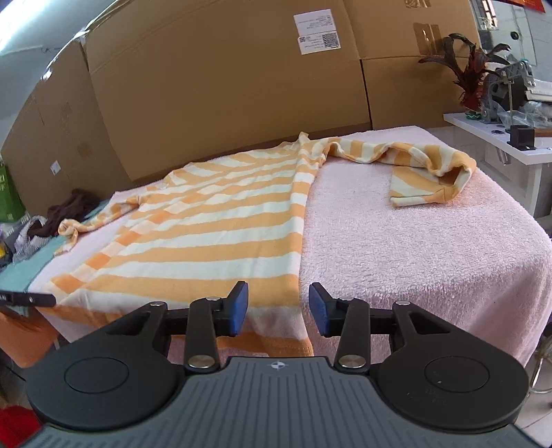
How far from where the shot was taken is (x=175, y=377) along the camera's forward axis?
0.049 m

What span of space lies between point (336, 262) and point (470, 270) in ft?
0.316

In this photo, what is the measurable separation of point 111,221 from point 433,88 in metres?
0.705

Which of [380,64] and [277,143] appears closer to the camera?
[380,64]

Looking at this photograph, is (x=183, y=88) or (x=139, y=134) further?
(x=139, y=134)

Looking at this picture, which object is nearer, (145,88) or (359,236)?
(359,236)

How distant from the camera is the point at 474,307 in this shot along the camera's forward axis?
0.139 m

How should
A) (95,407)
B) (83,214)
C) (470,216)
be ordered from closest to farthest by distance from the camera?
(95,407), (470,216), (83,214)

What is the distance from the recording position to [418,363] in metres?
0.051

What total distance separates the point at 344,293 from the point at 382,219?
8.7 cm

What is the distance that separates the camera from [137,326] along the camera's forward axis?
0.072 metres

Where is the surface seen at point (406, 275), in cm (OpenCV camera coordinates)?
(8.1, 3.1, 15.1)

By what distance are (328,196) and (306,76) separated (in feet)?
1.007

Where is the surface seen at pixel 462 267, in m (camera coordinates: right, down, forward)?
(0.120, 0.026, 0.138)

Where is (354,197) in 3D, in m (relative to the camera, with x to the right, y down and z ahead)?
(0.074, -0.030, 0.252)

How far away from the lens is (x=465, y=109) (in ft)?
1.366

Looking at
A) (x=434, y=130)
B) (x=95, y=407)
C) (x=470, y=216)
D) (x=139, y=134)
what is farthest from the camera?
(x=139, y=134)

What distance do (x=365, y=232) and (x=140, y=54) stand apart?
1.980 ft

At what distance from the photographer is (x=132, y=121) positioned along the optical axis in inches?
20.88

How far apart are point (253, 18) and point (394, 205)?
17.30 inches

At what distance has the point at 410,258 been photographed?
0.161 m

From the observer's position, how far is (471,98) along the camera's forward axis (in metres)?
0.350

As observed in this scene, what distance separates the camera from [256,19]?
0.373m
